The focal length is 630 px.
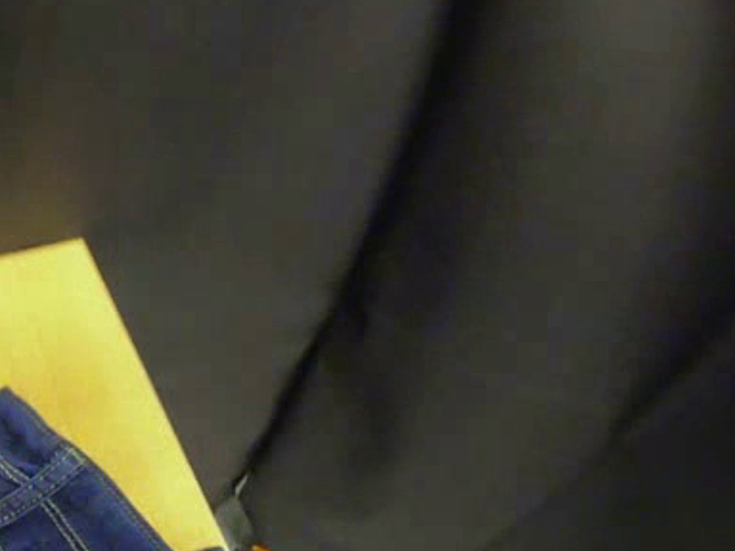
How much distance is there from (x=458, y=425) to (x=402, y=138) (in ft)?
0.863

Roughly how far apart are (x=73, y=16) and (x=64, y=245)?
164mm

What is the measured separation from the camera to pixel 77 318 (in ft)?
0.995

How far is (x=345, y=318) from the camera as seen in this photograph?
545 mm

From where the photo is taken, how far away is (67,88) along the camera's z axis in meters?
0.257

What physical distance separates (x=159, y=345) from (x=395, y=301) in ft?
0.640

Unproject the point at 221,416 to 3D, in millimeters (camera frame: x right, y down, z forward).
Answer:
(-136, 154, 566)

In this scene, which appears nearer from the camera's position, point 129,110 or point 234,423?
point 129,110

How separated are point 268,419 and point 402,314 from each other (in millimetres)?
220

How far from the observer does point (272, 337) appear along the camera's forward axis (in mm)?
521

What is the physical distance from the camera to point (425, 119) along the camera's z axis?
441 millimetres

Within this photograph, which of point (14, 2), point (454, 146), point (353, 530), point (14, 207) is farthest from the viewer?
point (353, 530)

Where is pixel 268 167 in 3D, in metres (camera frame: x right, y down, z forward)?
(-0.060, -0.078, 0.387)

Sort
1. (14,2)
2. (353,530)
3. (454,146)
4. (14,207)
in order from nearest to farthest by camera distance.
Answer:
(14,2) → (14,207) → (454,146) → (353,530)

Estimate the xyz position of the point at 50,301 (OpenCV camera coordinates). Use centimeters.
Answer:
(-17.4, 1.6, 30.5)

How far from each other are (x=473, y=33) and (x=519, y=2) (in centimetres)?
4.5

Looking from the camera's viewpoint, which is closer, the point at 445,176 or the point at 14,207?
the point at 14,207

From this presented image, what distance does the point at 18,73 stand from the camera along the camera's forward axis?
23.3 centimetres

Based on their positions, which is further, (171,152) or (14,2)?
(171,152)

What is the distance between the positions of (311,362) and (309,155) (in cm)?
25.7

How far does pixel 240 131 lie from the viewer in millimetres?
352

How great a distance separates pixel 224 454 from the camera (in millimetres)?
640

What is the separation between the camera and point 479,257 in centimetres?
45.3
